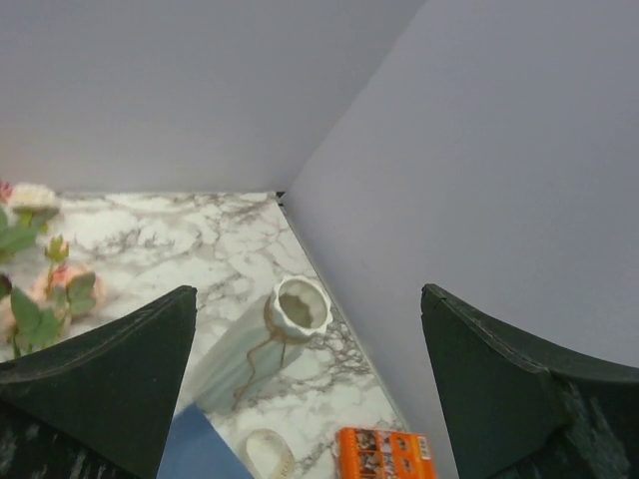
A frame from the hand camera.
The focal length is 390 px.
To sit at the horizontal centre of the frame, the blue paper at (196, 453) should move right.
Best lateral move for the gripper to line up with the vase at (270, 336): left.
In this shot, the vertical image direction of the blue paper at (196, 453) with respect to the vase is down.
